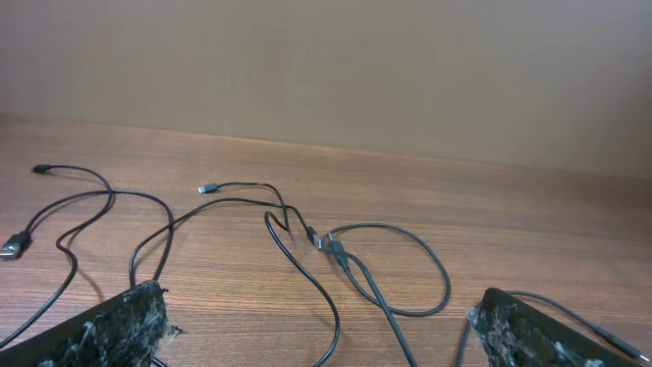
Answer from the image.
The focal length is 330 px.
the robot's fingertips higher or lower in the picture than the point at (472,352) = higher
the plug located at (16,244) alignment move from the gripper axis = left by 29 cm, down by 11 cm
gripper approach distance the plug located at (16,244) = 18 cm
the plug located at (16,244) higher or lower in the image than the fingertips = higher
